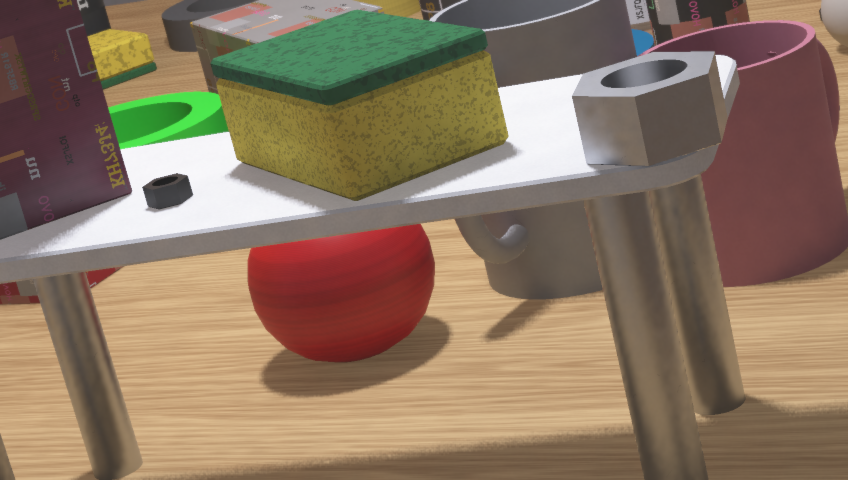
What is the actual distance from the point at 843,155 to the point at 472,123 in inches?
13.62

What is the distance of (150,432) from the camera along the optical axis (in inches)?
30.80

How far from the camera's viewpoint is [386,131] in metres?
0.588

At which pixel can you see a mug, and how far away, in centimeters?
[774, 153], 76.4 centimeters

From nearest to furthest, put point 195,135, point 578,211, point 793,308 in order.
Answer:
point 793,308
point 578,211
point 195,135

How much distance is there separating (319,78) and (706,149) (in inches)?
4.47

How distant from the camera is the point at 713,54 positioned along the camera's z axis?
57.2cm

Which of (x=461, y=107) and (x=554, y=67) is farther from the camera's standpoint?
(x=554, y=67)

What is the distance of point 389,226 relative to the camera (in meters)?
0.585

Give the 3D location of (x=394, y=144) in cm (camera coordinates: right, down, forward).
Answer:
(-0.9, -2.8, 59.0)

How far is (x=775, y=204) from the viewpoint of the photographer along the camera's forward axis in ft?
2.526

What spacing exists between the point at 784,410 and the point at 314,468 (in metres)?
0.165

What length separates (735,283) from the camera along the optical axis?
78.3cm

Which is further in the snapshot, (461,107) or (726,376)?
(726,376)

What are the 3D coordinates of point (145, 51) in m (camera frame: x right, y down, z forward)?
(-0.195, -0.132, 1.419)

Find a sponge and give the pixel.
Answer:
(361, 101)

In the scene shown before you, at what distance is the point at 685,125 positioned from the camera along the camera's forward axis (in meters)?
0.556

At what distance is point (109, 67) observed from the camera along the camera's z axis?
140.6 centimetres

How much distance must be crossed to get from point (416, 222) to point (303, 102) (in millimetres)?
50
